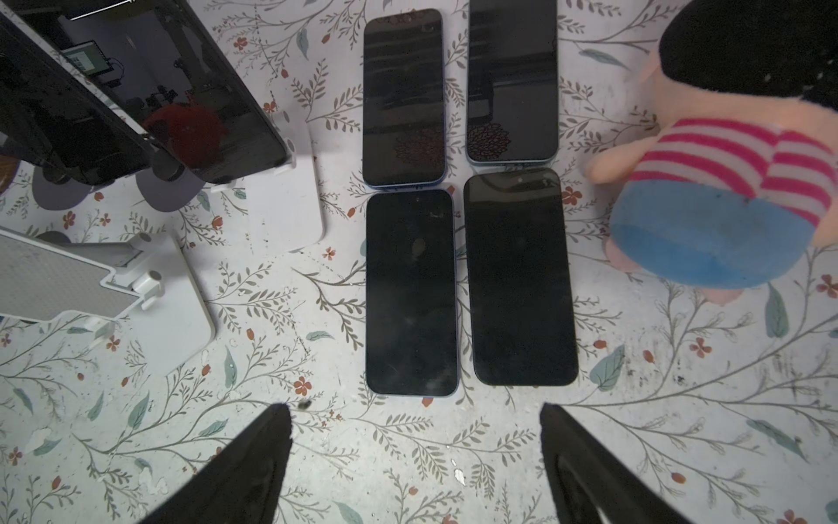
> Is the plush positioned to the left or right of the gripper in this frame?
Right.
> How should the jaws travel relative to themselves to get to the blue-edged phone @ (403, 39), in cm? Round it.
Left 1 cm, up 13 cm, forward 25 cm.
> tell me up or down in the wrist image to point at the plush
Up.
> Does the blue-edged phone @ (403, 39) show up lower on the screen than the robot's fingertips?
No.
